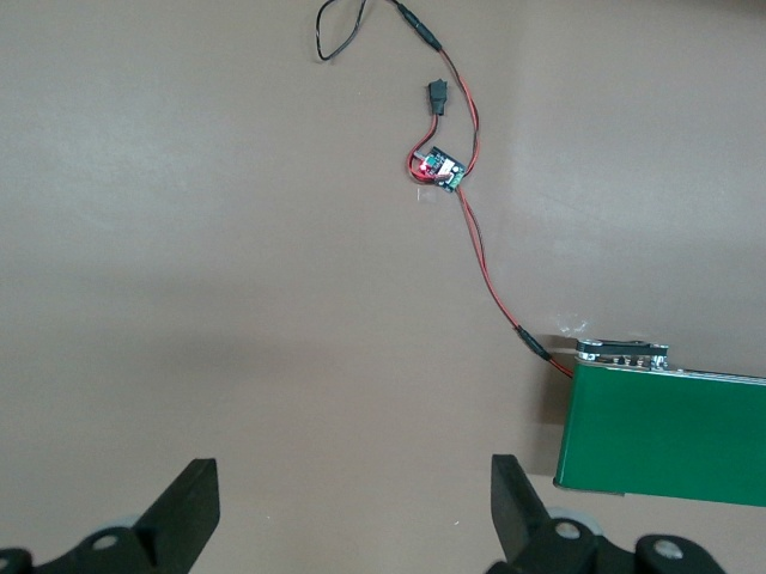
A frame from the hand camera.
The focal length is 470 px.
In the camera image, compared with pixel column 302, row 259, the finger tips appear lower.
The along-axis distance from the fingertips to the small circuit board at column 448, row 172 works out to 0.40m.
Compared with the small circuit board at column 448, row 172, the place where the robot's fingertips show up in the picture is lower.
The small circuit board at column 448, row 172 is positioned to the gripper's right.
